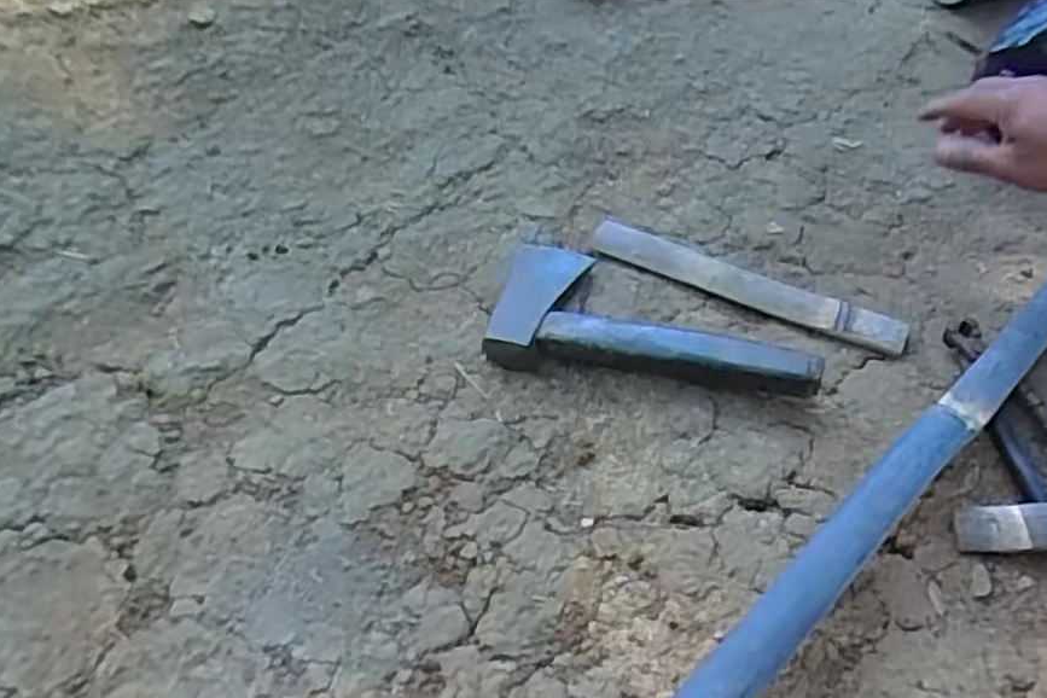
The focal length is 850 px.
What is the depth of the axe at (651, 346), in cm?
67.9
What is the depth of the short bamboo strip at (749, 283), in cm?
72.0
